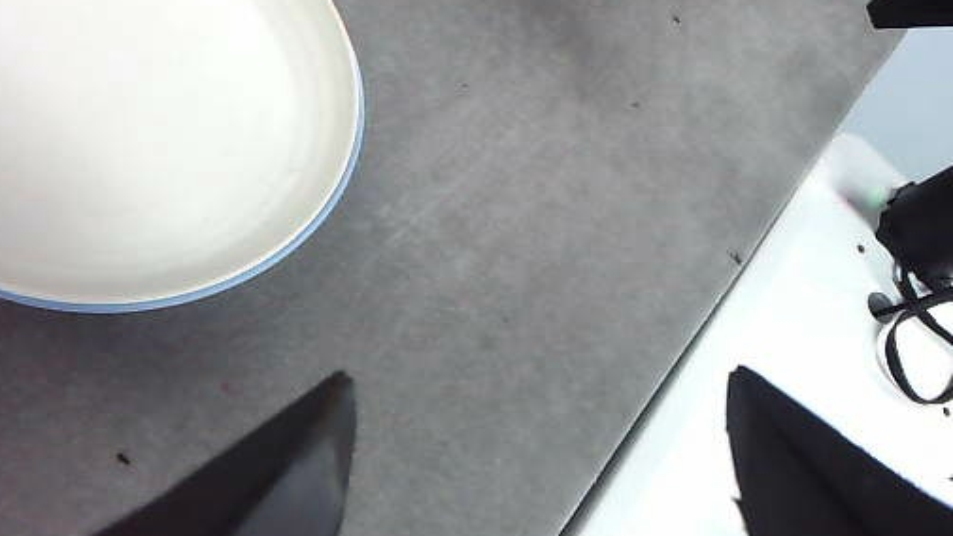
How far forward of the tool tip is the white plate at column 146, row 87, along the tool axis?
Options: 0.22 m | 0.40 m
0.22 m
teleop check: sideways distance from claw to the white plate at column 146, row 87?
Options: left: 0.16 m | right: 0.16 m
left: 0.16 m
